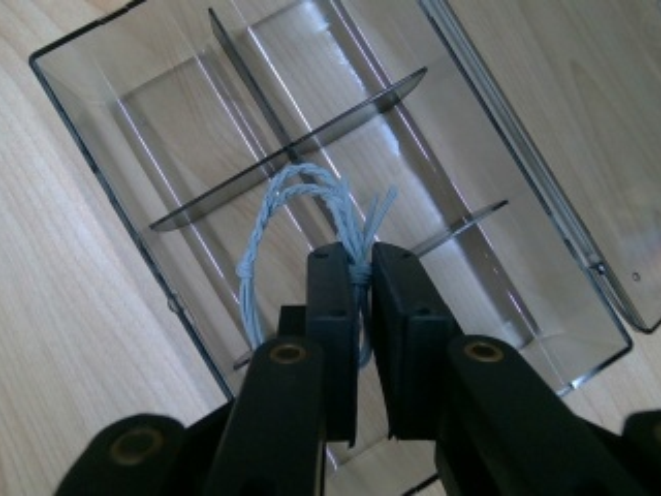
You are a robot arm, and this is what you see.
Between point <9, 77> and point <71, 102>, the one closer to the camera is point <71, 102>.
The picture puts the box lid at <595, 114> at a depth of 20.1 centimeters.
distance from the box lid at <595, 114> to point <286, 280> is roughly 15.5 centimeters
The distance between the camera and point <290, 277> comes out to 18.6 centimeters.
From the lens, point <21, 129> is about 17.9 centimeters away.
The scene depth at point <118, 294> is 17.9 centimeters.
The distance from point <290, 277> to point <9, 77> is 14.3 centimeters.
